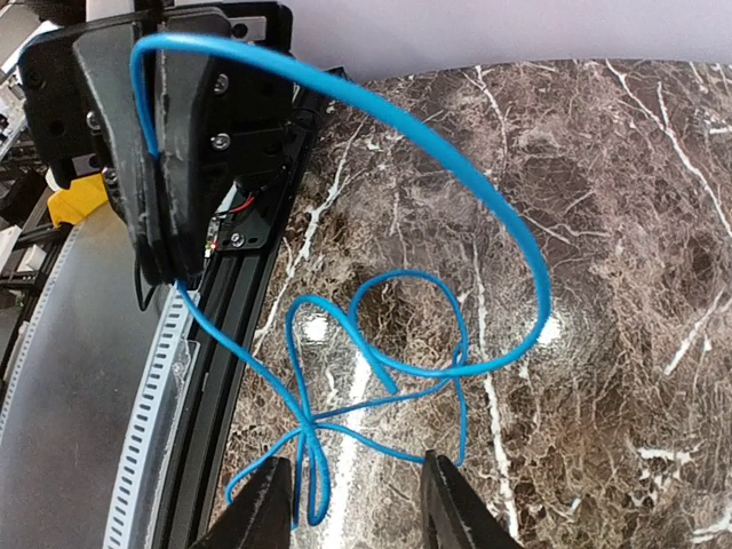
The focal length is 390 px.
delta depth point (549, 190) vs point (588, 388)? Report lengths in inches. Leave out the unit. 3.2
Estimate depth: point (62, 454). Report lengths in inches. Leave out the unit. 13.3
Does point (650, 284) appear deeper in the image than point (23, 299)? no
